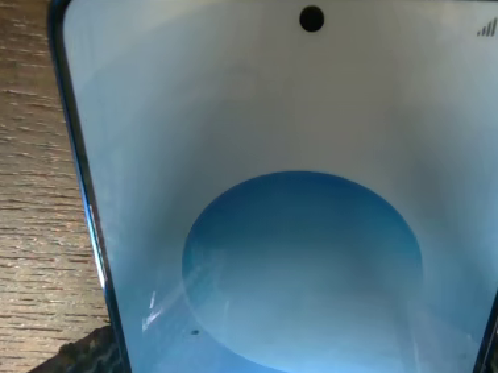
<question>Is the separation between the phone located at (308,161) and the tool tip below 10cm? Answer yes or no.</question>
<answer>Yes.</answer>
